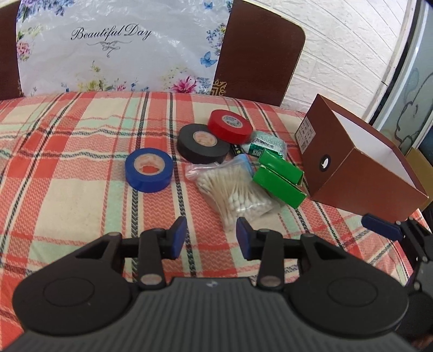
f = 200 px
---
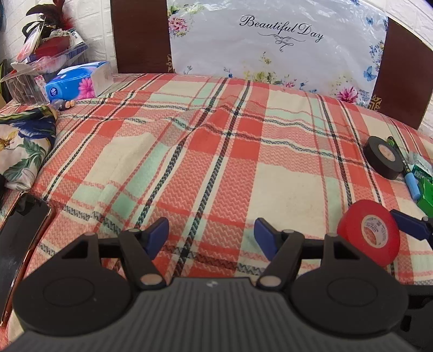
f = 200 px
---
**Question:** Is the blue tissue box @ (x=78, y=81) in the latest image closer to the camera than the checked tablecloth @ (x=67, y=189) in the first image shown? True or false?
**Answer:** False

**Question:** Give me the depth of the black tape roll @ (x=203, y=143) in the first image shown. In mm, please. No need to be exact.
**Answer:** 276

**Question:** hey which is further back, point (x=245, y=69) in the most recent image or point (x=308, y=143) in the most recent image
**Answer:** point (x=245, y=69) in the most recent image

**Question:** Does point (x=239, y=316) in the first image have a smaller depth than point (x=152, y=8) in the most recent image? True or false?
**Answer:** True

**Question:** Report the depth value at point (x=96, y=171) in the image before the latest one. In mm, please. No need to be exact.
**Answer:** 212

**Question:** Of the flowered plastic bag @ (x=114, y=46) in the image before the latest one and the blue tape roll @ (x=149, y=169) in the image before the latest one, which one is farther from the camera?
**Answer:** flowered plastic bag

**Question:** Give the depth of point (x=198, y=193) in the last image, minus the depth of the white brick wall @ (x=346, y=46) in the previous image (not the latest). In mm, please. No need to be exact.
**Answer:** -234

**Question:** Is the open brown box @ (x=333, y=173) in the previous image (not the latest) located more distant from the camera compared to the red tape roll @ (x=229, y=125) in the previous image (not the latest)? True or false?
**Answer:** False

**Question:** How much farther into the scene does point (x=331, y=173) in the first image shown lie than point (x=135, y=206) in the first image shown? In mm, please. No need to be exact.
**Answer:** 44

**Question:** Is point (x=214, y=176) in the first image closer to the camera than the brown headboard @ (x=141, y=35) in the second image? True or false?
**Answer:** True

